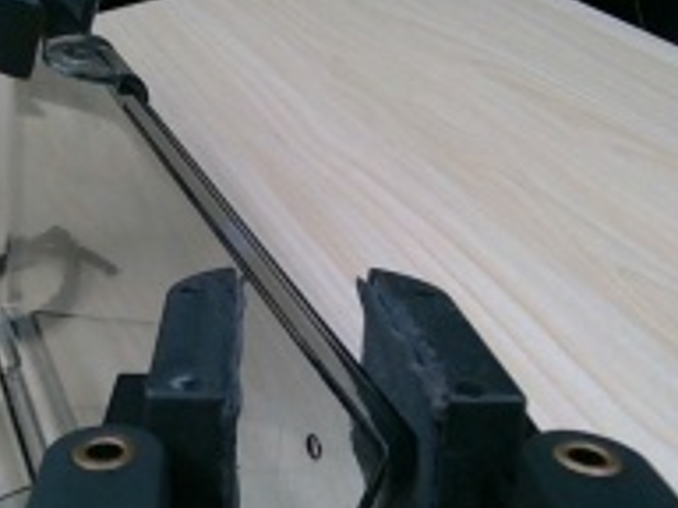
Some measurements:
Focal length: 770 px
depth of pixel (474, 224) - 0.368 m
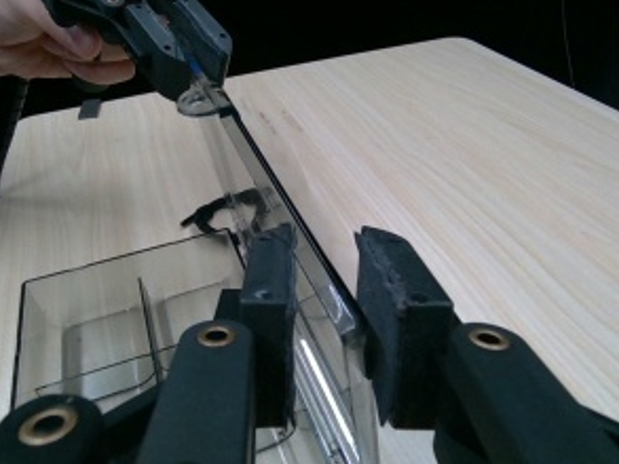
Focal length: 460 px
depth of pixel (531, 140) - 0.449 m
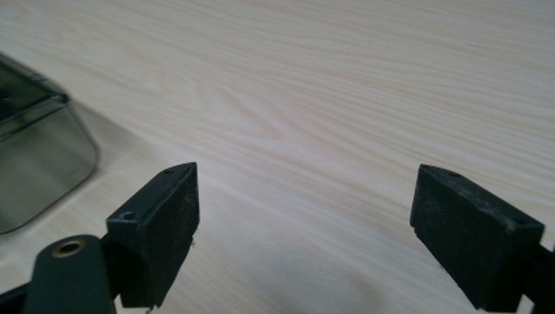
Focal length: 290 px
depth of pixel (136, 15) - 0.302 m
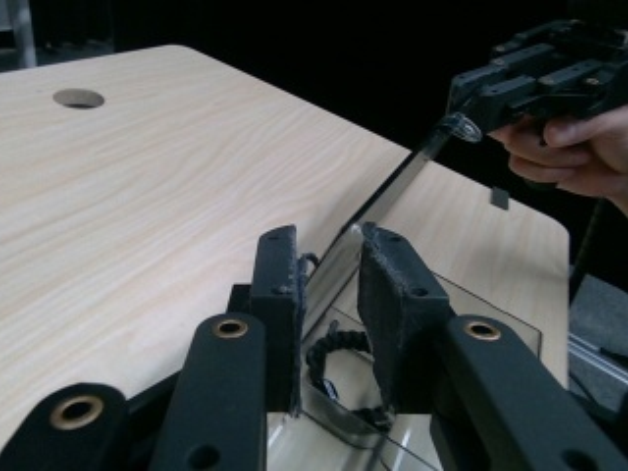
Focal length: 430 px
depth of pixel (483, 126) - 0.232 m
